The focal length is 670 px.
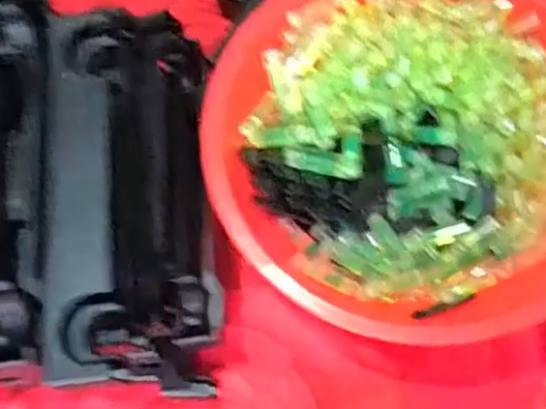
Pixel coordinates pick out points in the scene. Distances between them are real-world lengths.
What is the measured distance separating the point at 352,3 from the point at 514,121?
0.419ft

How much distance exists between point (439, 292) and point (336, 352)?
0.253ft

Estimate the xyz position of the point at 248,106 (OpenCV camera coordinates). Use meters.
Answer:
(-0.013, -0.059, 0.430)

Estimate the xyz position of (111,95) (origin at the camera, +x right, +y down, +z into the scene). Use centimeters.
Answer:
(-8.0, -5.5, 37.5)

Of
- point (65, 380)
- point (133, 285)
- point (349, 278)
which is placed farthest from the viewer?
point (349, 278)

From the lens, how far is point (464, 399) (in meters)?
0.407

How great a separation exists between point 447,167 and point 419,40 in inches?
3.26

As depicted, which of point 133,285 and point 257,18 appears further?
point 257,18

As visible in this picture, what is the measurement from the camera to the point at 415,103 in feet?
1.409

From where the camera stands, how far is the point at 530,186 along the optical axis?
409 mm

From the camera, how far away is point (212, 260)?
434mm

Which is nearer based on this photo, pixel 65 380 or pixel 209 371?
pixel 65 380

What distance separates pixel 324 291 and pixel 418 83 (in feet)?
0.481

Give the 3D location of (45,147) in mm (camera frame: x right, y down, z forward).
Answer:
(-107, -26, 355)

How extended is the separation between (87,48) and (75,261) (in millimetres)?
119

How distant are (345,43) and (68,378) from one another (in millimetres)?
256

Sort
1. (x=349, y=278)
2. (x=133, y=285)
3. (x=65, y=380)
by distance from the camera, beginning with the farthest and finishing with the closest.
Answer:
1. (x=349, y=278)
2. (x=133, y=285)
3. (x=65, y=380)

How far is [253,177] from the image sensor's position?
1.379 feet

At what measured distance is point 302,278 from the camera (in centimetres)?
39.2

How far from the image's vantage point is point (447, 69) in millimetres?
422

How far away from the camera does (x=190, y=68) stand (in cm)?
45.9

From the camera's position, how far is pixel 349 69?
433 millimetres
